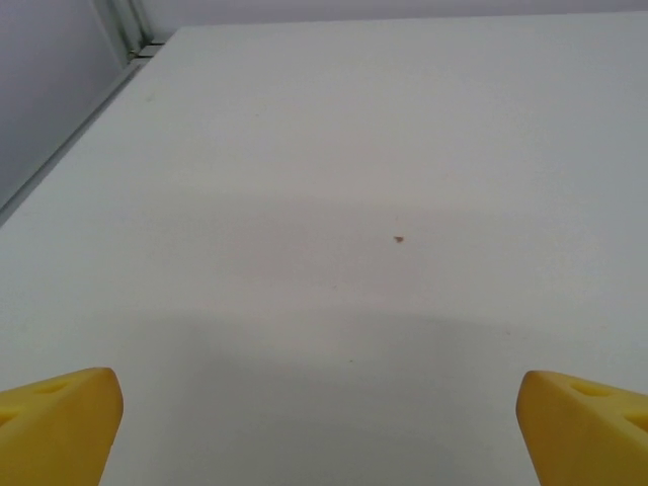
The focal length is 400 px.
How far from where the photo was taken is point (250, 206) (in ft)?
0.783

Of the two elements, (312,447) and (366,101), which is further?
(366,101)

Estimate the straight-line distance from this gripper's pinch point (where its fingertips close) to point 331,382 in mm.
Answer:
76

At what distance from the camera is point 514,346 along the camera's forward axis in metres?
0.169

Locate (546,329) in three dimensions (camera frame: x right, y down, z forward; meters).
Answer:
(0.099, 0.038, 0.173)

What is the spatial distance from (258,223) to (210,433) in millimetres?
114

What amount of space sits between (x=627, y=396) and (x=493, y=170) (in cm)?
18.8

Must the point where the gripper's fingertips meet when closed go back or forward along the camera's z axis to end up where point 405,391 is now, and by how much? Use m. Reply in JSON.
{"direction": "forward", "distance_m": 0.068}

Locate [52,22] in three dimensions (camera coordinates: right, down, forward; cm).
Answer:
(-23.7, -19.4, 34.7)

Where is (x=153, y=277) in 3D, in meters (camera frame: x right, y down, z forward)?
(-0.088, 0.018, 0.208)

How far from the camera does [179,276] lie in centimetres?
20.8

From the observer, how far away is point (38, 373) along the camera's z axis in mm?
177

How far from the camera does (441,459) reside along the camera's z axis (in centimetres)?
14.4

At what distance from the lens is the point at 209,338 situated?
0.599ft

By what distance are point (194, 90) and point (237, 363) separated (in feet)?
0.844

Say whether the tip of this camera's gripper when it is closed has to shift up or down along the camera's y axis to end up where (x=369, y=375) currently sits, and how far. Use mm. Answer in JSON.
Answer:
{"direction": "down", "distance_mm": 21}

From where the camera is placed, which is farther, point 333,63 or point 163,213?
point 333,63

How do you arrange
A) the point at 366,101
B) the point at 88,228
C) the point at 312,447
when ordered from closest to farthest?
the point at 312,447 → the point at 88,228 → the point at 366,101

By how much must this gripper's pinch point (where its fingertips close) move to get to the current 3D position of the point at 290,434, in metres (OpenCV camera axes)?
(-0.014, 0.040, 0.060)

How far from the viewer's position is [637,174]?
231 millimetres

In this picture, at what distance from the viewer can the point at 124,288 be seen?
205mm

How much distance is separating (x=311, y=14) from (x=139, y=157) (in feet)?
0.865

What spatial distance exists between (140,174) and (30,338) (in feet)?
0.401

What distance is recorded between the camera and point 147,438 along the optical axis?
0.511 feet

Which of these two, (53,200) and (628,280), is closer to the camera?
(628,280)

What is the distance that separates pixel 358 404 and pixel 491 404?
52 mm

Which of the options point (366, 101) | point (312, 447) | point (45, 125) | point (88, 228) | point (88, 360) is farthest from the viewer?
point (45, 125)
